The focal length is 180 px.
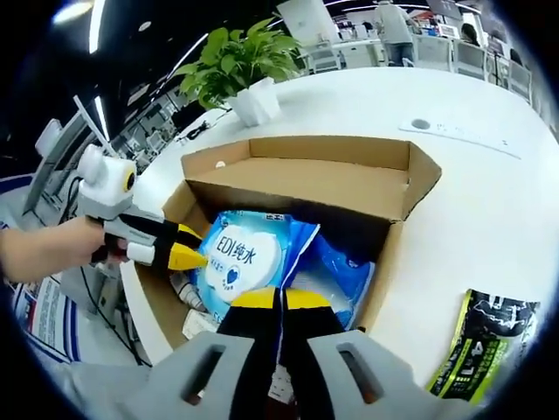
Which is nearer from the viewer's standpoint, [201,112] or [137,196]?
[137,196]

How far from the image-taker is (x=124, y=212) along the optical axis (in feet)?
0.58

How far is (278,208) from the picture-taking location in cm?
16.2

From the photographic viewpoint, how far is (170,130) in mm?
4783

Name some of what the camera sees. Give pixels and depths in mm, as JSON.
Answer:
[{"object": "blue wipes pack", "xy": [253, 263], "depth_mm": 143}, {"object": "open box", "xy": [384, 188], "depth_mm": 142}]

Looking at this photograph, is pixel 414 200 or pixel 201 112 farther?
pixel 201 112

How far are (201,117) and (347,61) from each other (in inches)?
91.63

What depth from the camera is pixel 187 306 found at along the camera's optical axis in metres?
0.19

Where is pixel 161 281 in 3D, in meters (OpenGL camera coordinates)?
(-0.169, -0.106, -0.206)

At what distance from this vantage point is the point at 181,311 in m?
0.17

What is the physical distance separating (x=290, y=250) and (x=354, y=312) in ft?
0.20

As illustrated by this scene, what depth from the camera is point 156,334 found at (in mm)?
202

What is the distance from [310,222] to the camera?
0.481ft

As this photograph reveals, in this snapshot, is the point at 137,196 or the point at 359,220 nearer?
the point at 359,220

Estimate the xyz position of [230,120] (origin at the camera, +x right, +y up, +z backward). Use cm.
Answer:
(-23.0, 39.4, -75.4)

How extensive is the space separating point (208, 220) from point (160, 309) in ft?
0.62

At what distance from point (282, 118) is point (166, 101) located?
6.62 metres

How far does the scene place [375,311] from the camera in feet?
0.23
